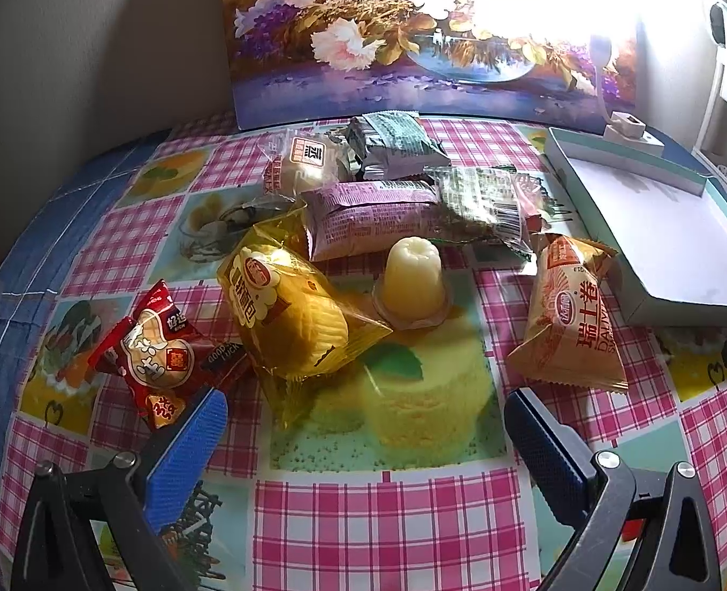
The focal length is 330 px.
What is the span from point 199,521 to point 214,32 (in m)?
0.596

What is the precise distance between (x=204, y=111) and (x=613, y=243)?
59.5cm

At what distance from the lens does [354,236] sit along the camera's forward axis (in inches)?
7.50

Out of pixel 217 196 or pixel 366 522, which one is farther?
pixel 217 196

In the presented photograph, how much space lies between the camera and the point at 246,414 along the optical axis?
15.7 centimetres

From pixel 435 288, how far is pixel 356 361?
0.057 meters

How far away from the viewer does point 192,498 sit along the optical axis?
0.127m

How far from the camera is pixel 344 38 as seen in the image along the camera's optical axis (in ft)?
1.027

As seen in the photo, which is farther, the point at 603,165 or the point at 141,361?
the point at 603,165

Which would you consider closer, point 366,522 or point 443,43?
point 366,522

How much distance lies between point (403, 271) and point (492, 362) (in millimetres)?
69

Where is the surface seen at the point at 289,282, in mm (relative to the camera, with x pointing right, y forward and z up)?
(-33, 145, 6)

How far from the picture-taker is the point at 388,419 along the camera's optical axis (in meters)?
0.152

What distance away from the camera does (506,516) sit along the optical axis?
115 millimetres

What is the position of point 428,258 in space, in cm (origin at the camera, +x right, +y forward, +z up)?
(3.4, 16.7, 1.9)

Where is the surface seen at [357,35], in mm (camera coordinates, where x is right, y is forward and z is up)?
(-8, 310, 319)

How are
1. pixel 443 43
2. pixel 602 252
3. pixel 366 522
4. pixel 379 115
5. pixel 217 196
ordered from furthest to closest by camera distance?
1. pixel 443 43
2. pixel 217 196
3. pixel 379 115
4. pixel 602 252
5. pixel 366 522

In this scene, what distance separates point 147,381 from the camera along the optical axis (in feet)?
0.432

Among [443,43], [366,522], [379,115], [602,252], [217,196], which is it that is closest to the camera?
[366,522]

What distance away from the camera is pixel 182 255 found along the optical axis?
0.237 metres

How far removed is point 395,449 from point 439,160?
0.204 meters

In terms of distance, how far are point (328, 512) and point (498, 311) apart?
144mm

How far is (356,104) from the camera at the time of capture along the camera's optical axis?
367 mm
